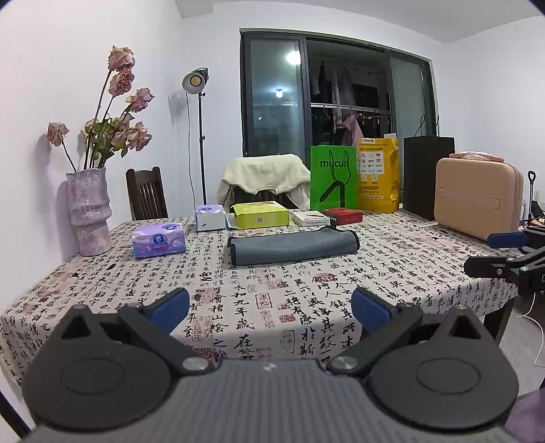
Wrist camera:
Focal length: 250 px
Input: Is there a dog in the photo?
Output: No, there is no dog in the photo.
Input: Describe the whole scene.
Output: A table covered with a patterned cloth stands in a white-walled room, with black gripper parts in the foreground. On and around it are small boxes, a rolled grey item, a green item with lettering, a tan case and a tall vase of pink flowers. Behind it is a large dark-framed opening with clothes hanging inside.
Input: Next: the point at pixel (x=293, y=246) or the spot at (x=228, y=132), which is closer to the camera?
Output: The point at pixel (x=293, y=246).
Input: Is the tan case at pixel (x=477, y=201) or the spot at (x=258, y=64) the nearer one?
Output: The tan case at pixel (x=477, y=201).
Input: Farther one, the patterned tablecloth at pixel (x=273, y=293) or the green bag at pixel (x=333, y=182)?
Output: The green bag.
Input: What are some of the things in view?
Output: Vase of flowers, tan case, boxes, covered table, chair
